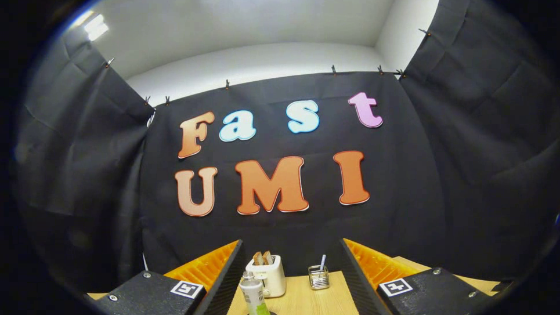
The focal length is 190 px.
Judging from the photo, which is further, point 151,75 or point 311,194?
point 151,75

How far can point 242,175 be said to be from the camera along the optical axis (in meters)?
0.91

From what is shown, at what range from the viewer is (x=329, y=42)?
2128 mm

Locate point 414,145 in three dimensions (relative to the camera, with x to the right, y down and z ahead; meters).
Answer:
(0.731, -0.085, 0.857)

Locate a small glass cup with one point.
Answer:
[318,277]

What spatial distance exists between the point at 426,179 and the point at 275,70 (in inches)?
72.80

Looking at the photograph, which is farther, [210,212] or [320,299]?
[210,212]

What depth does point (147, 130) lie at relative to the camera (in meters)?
1.21

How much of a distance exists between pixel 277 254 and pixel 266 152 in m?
0.56

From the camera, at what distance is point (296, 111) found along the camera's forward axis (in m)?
1.05

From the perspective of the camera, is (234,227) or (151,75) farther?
(151,75)

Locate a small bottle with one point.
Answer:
(255, 297)

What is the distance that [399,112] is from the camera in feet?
3.19

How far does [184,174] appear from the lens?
975 millimetres

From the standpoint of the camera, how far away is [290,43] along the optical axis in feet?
7.02

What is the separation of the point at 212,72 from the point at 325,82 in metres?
1.50

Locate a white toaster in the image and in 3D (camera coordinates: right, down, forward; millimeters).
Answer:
(268,276), at (-42, 430, 491)

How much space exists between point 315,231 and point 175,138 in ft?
3.46

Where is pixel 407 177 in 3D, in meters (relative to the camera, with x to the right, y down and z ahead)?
(0.638, 0.109, 0.796)

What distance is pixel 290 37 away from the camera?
2.07 meters
